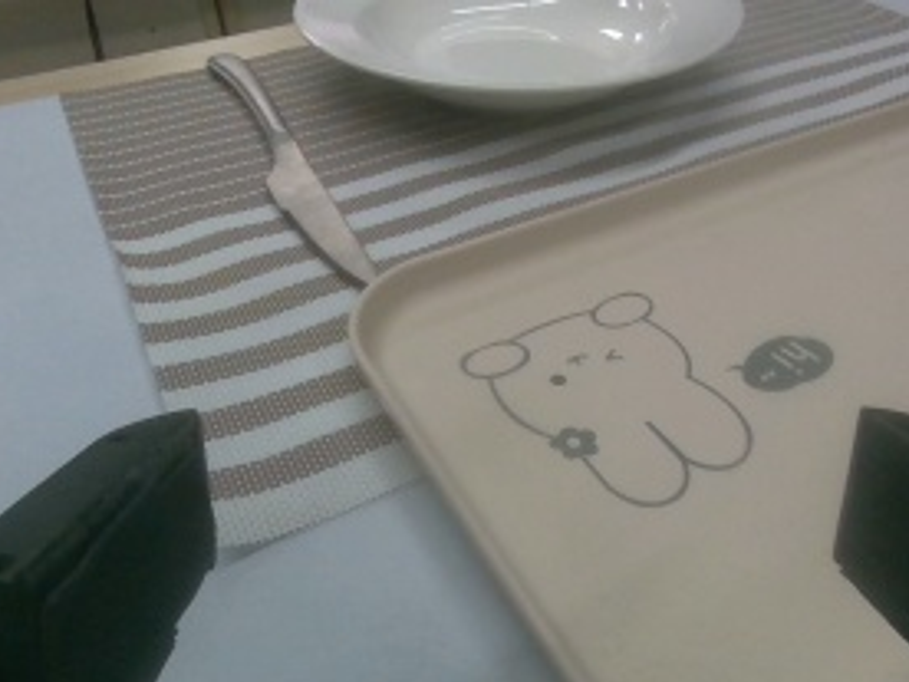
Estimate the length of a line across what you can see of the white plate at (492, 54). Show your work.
Physical size: about 15.7 cm
Edge pixels: (330, 54), (709, 54)
Size in the image = 709 - 330 = 379 px
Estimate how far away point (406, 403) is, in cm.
20.0
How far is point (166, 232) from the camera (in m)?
0.27
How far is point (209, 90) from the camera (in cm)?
35.5
